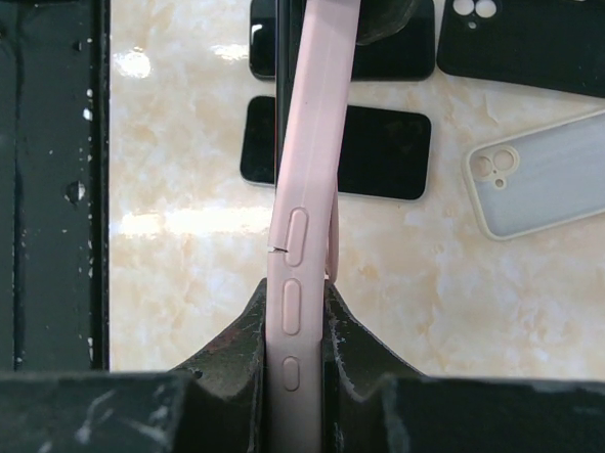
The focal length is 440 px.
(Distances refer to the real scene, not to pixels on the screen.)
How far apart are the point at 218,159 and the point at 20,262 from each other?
181 millimetres

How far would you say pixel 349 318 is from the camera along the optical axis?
10.7 centimetres

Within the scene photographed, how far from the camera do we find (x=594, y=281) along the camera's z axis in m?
0.34

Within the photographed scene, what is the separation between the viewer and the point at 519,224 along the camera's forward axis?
34.0 cm

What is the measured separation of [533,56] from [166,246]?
1.082 feet

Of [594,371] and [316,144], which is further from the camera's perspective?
[594,371]

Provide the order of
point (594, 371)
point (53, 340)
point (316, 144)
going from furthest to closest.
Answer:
point (53, 340), point (594, 371), point (316, 144)

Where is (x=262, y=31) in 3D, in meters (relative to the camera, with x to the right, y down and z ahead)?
(-0.032, -0.157, 0.355)

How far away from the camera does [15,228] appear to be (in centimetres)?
36.4

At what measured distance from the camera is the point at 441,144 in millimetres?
349

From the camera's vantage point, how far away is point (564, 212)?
338 millimetres

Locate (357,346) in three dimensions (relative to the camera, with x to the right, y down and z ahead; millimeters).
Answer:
(11, 24, 89)

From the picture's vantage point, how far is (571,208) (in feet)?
1.11

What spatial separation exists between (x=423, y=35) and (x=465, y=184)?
124 mm

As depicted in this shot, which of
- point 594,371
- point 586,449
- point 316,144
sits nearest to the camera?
point 586,449

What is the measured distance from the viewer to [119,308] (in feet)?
1.18

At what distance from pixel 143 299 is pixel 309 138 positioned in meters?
0.31

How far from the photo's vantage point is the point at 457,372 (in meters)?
0.34

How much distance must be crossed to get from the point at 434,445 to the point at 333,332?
66 millimetres

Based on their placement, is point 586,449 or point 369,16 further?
point 369,16

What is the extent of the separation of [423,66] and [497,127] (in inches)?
2.98

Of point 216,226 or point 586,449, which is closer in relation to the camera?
point 586,449

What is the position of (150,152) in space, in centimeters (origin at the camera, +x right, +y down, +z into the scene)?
(-12.4, -6.0, 36.5)
